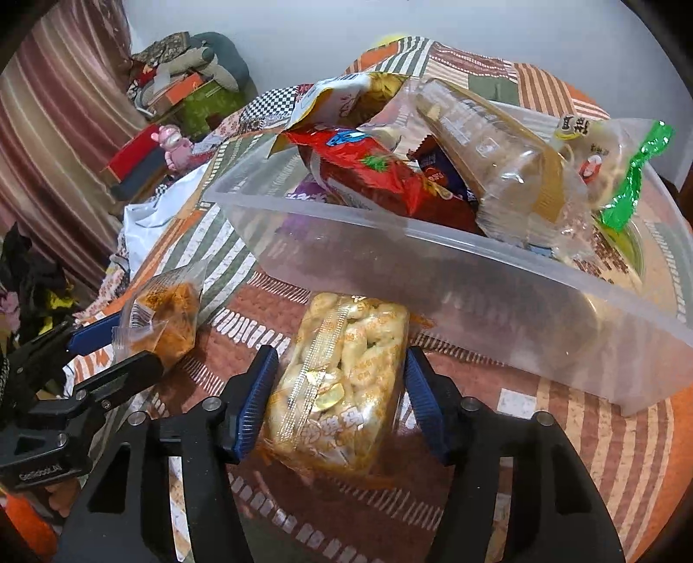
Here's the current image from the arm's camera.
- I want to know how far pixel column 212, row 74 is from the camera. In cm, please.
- 103.3 cm.
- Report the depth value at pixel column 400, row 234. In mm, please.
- 74 mm.
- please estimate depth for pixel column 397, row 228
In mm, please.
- 74 mm.
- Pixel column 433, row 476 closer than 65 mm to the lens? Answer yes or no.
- No.
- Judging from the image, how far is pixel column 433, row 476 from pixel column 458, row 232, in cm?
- 9.3 cm.
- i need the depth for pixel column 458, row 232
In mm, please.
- 67 mm.
